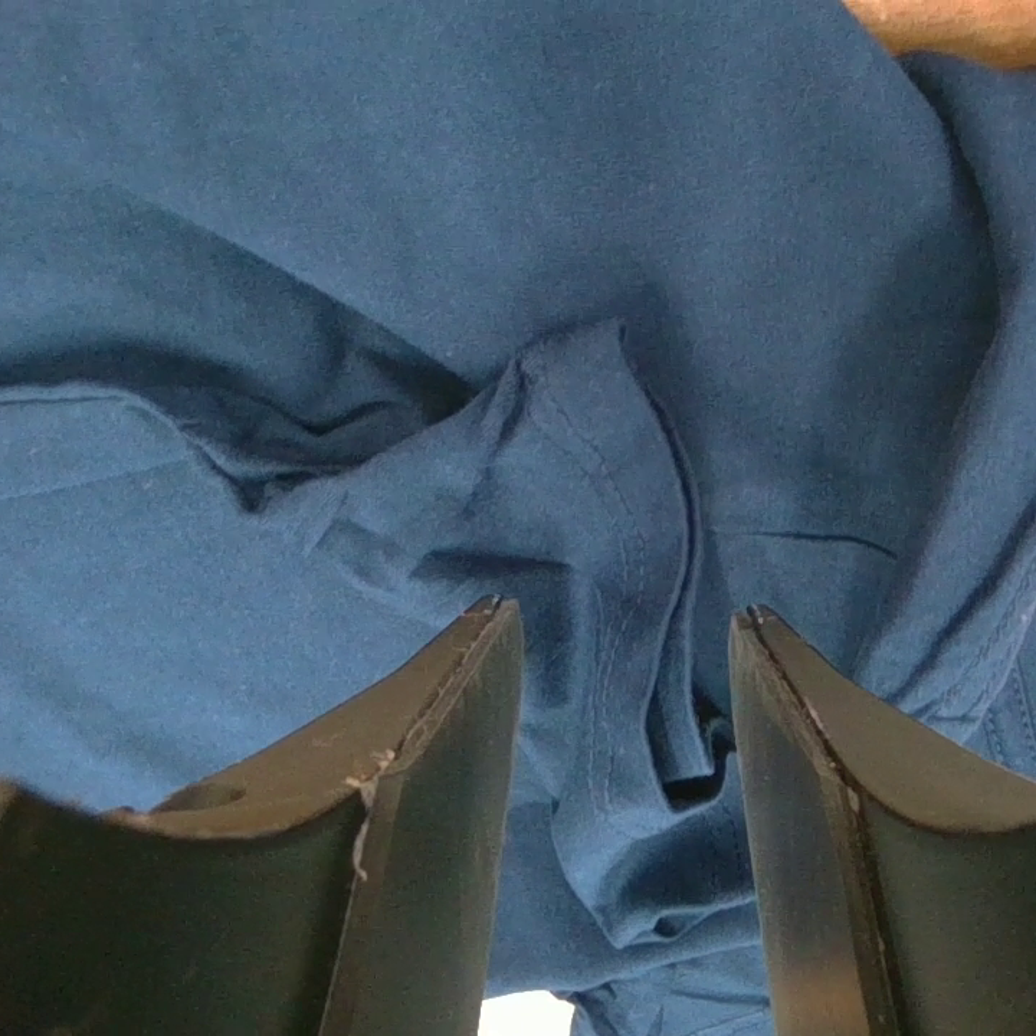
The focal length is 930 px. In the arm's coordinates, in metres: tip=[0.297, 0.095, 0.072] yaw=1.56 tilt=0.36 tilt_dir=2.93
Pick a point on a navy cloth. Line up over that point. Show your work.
Navy cloth: pixel (287, 321)
Where the gripper would land: (607, 497)
Gap right in the image ≈ -0.062 m
Gap up in the image ≈ 0.032 m
Image right, in the arm's axes = (cos(yaw), sin(yaw)) = (cos(1.56), sin(1.56)) = (0.011, 1.000)
Image up, in the arm's axes = (-sin(yaw), cos(yaw)) = (-1.000, 0.011)
Move = gap right × image right + gap up × image up = -0.062 × (0.011, 1.000) + 0.032 × (-1.000, 0.011) = (-0.033, -0.062) m
Goal = tip + move = (0.297, 0.095) + (-0.033, -0.062) = (0.264, 0.033) m
Length of the move = √((-0.033)² + (-0.062)²) = 0.070 m
Lined up already (within 0.02 m)? 0.070 ≥ 0.02, so no
